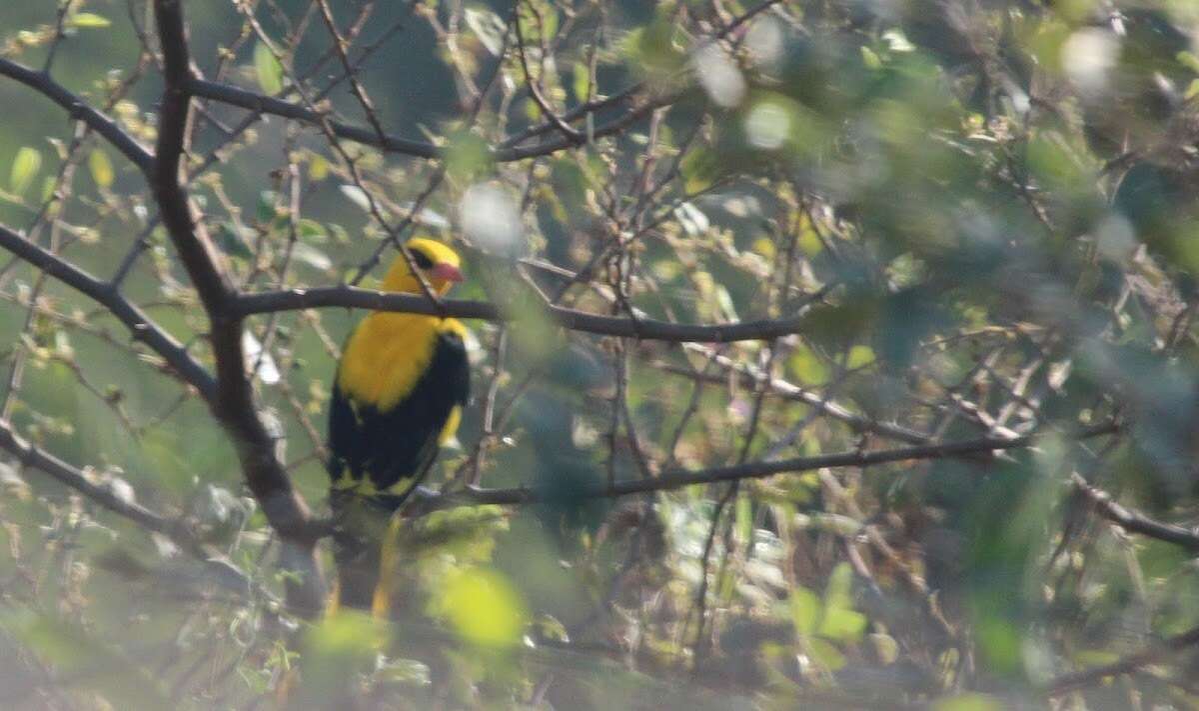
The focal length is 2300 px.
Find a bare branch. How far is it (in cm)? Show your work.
Location: (763, 470)
Opposite edges: (433, 503), (1119, 426)
Size in the image = √((1119 - 433)² + (503 - 426)²) = 690 px
True size ≈ 43.6 cm
Distance from the camera = focal length · true size / size in the image = 2300 · 43.6 / 690 = 145.3 cm
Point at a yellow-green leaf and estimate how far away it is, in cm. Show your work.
Location: (485, 608)
Opposite edges: (449, 580), (521, 635)
Size in the image = √((521 - 449)² + (635 - 580)²) = 91 px
True size ≈ 3.8 cm
Distance from the camera = focal length · true size / size in the image = 2300 · 3.8 / 91 = 96.0 cm
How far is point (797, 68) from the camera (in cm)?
98.6
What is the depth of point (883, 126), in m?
0.976
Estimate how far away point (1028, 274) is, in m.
0.964
